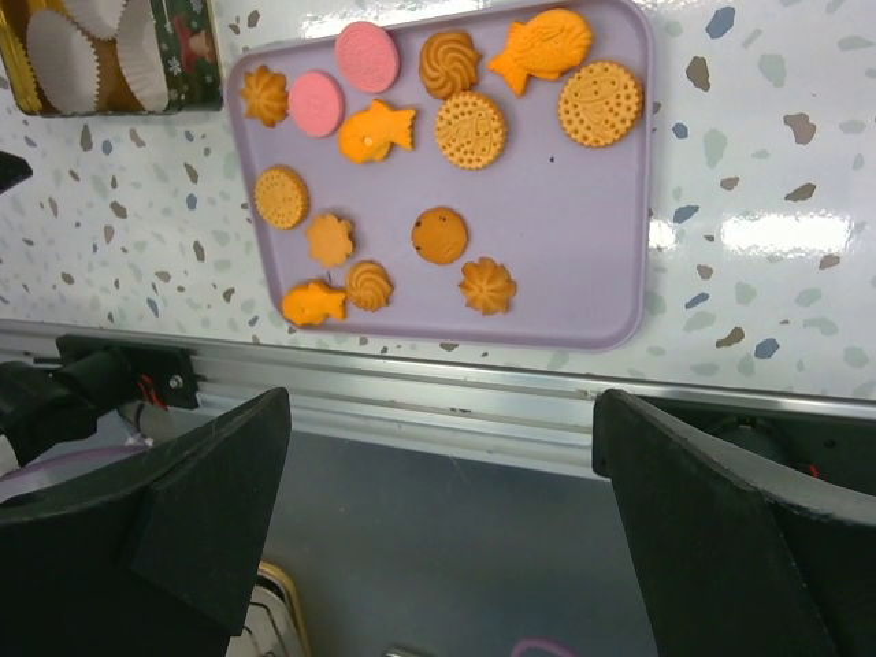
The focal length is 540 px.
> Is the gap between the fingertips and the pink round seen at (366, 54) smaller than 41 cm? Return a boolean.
True
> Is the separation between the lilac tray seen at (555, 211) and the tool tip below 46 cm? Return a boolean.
True
